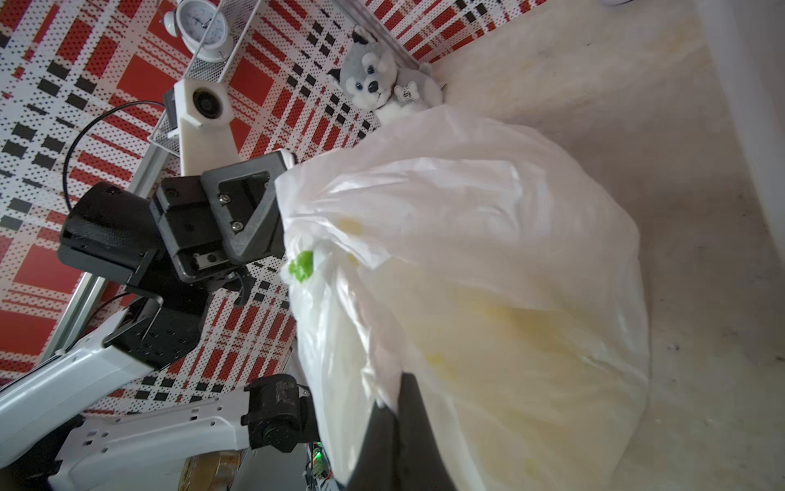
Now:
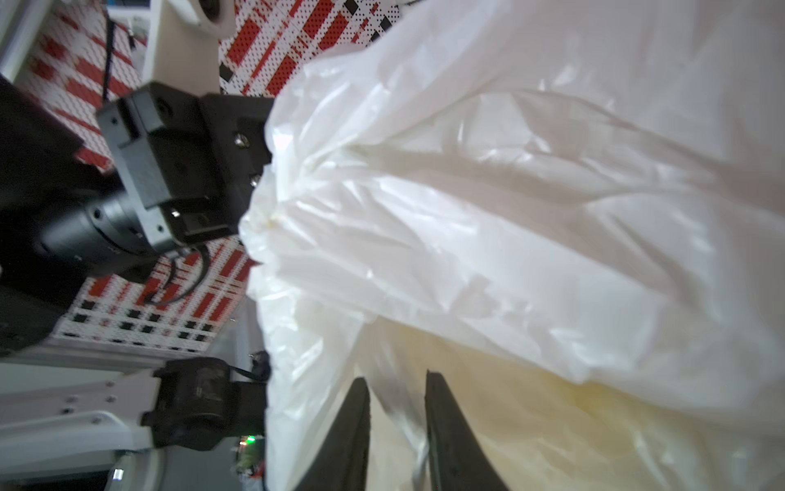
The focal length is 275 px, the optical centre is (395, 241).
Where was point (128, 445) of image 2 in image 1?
[234, 443]
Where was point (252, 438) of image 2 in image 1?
[318, 454]
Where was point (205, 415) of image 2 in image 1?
[284, 413]
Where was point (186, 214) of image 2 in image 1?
moved
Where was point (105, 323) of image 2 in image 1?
[177, 398]
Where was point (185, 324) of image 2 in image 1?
hidden
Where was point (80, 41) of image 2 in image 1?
hidden
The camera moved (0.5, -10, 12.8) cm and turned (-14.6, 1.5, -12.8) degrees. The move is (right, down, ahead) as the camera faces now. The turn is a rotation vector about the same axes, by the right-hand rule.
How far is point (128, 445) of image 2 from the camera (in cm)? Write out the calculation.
Match in image 1: (234, 443)
Lens distortion: small, but non-square pixels can throw off triangulation
Estimated depth: about 28.8 cm
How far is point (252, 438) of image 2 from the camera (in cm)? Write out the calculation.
Match in image 1: (318, 454)
Lens distortion: small, but non-square pixels can throw off triangulation
Estimated depth: about 38.7 cm
